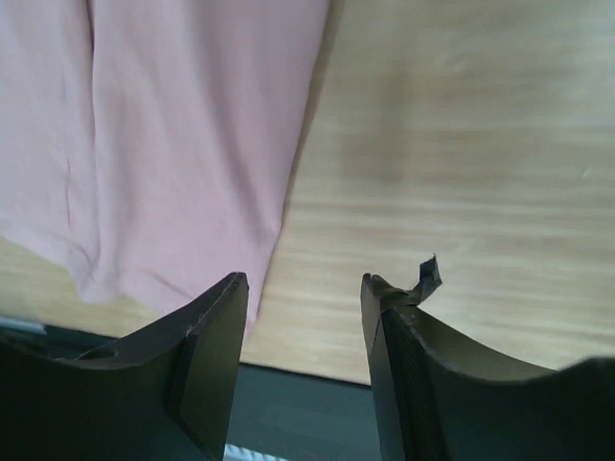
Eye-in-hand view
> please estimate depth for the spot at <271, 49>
158mm
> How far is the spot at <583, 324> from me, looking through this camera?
183mm
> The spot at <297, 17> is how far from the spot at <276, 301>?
150mm
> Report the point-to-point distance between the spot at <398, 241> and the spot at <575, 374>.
156mm
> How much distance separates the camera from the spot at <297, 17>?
147mm
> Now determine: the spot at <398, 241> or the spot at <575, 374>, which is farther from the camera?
the spot at <398, 241>
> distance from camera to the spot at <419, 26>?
142mm
